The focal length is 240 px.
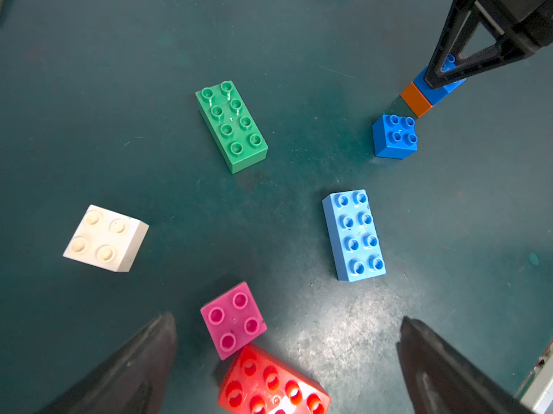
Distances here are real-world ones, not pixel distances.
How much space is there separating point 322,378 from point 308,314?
0.132ft

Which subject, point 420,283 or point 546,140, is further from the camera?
point 546,140

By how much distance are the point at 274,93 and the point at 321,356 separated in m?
0.206

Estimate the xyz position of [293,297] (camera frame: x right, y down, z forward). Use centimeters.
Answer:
(1.3, 6.3, 17.7)

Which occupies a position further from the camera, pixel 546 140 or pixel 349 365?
pixel 546 140

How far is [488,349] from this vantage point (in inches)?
7.49

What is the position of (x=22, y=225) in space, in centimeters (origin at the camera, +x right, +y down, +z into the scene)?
(-16.5, 1.1, 16.3)

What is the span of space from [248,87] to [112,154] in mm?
120

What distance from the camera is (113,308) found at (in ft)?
0.525

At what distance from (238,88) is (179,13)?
89 millimetres

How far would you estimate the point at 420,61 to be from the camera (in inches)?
9.99

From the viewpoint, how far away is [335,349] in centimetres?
17.3

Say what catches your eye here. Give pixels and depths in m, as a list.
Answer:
- pink brick (234, 320): 0.150 m
- cream brick (105, 237): 0.151 m
- red brick (271, 385): 0.144 m

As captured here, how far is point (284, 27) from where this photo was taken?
0.236 m

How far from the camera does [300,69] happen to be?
8.89 inches

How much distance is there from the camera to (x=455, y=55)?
192mm

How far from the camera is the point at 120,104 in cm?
19.2

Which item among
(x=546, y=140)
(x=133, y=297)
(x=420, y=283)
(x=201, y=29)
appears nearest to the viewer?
(x=133, y=297)
